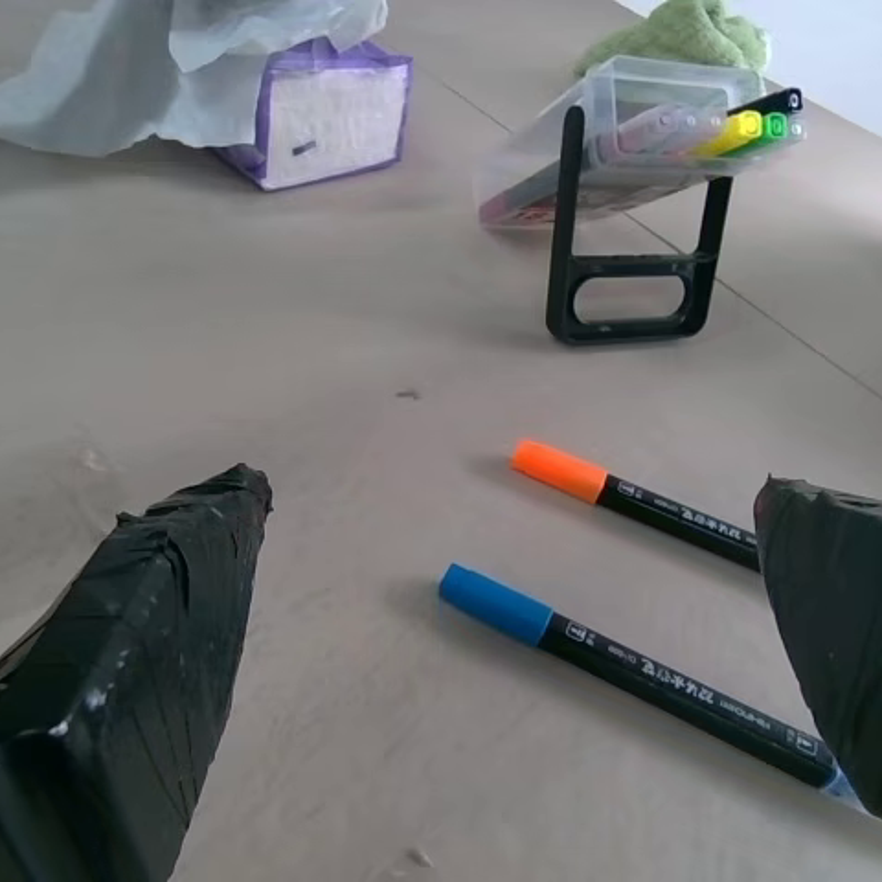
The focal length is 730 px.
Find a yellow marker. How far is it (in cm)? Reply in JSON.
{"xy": [743, 127], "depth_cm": 25.5}
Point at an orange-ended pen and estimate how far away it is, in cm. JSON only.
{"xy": [546, 463], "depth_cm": 24.5}
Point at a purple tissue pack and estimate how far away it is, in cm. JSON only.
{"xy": [329, 114], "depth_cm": 35.0}
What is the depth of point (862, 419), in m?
0.307
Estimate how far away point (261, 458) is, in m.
0.234
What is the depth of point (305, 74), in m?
0.329
